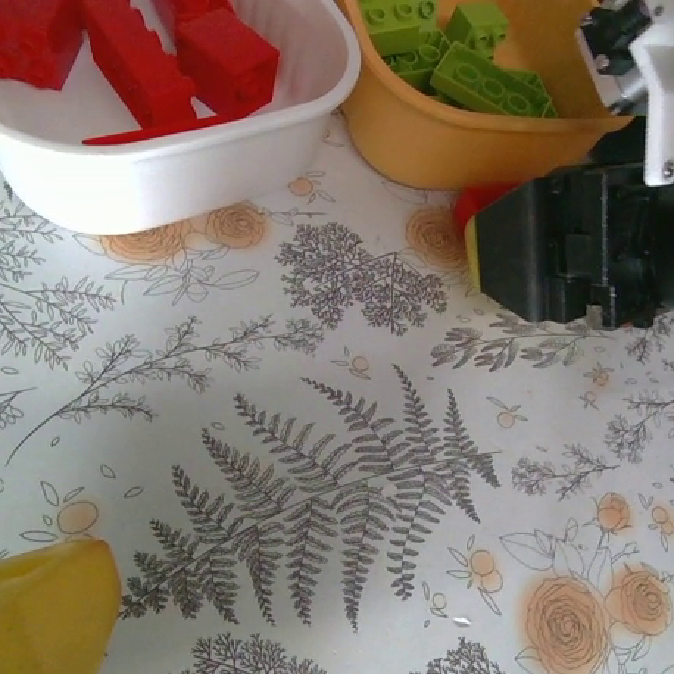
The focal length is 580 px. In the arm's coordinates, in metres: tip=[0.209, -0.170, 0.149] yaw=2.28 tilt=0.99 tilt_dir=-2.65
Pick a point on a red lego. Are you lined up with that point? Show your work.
Red lego: at (30, 43)
Spot straight below the gripper: (283, 622)
Error right in the picture ≈ -0.136 m
Error up in the picture ≈ 0.225 m
Picture right, in the arm's axes = (cos(yaw), sin(yaw)) = (cos(2.28), sin(2.28)) = (-0.651, 0.759)
Picture up, in the arm's axes = (-sin(yaw), cos(yaw)) = (-0.759, -0.651)
Move = error right · picture right + error up · picture up = -0.136 · (-0.651, 0.759) + 0.225 · (-0.759, -0.651) = (-0.082, -0.250) m
Target = tip + move = (0.209, -0.170) + (-0.082, -0.250) = (0.127, -0.420) m
Length of the move = √((-0.082)² + (-0.250)²) = 0.263 m
Lined up (within 0.02 m)? 0.263 ≥ 0.02, so no
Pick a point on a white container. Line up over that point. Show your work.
White container: at (115, 190)
Spot straight below the gripper: (283, 622)
Error right in the picture ≈ -0.083 m
Error up in the picture ≈ 0.143 m
Picture right, in the arm's axes = (cos(yaw), sin(yaw)) = (cos(2.28), sin(2.28)) = (-0.651, 0.759)
Picture up, in the arm's axes = (-sin(yaw), cos(yaw)) = (-0.759, -0.651)
Move = error right · picture right + error up · picture up = -0.083 · (-0.651, 0.759) + 0.143 · (-0.759, -0.651) = (-0.055, -0.156) m
Target = tip + move = (0.209, -0.170) + (-0.055, -0.156) = (0.154, -0.326) m
Length of the move = √((-0.055)² + (-0.156)²) = 0.165 m
Already lined up (within 0.02 m)? 0.165 ≥ 0.02, so no
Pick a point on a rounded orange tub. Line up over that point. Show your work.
Rounded orange tub: at (426, 143)
Spot straight below the gripper: (283, 622)
Error right in the picture ≈ 0.044 m
Error up in the picture ≈ 0.209 m
Picture right, in the arm's axes = (cos(yaw), sin(yaw)) = (cos(2.28), sin(2.28)) = (-0.651, 0.759)
Picture up, in the arm's axes = (-sin(yaw), cos(yaw)) = (-0.759, -0.651)
Move = error right · picture right + error up · picture up = 0.044 · (-0.651, 0.759) + 0.209 · (-0.759, -0.651) = (-0.187, -0.103) m
Target = tip + move = (0.209, -0.170) + (-0.187, -0.103) = (0.022, -0.273) m
Length of the move = √((-0.187)² + (-0.103)²) = 0.213 m
Already lined up (within 0.02 m)? 0.213 ≥ 0.02, so no
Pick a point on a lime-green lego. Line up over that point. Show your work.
Lime-green lego: at (479, 25)
Spot straight below the gripper: (283, 622)
Error right in the picture ≈ 0.082 m
Error up in the picture ≈ 0.325 m
Picture right, in the arm's axes = (cos(yaw), sin(yaw)) = (cos(2.28), sin(2.28)) = (-0.651, 0.759)
Picture up, in the arm's axes = (-sin(yaw), cos(yaw)) = (-0.759, -0.651)
Move = error right · picture right + error up · picture up = 0.082 · (-0.651, 0.759) + 0.325 · (-0.759, -0.651) = (-0.300, -0.149) m
Target = tip + move = (0.209, -0.170) + (-0.300, -0.149) = (-0.091, -0.319) m
Length of the move = √((-0.300)² + (-0.149)²) = 0.335 m
Already lined up (within 0.02 m)? 0.335 ≥ 0.02, so no
